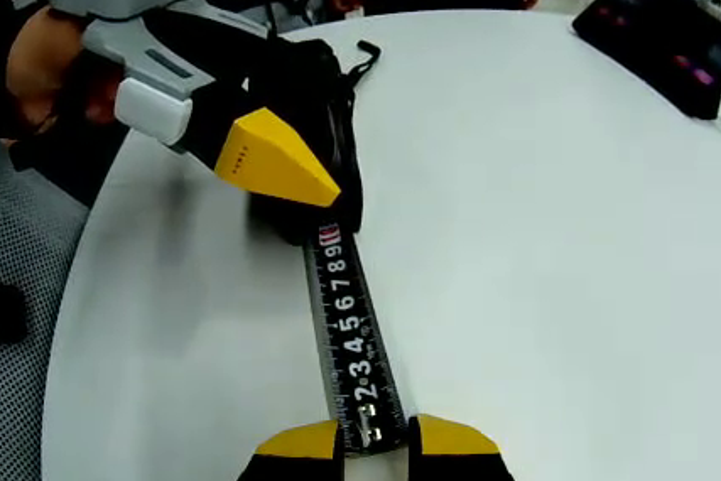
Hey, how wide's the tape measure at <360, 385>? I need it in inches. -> I'd put it at 0.9 inches.
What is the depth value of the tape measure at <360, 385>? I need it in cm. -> The depth is 11.2 centimetres.
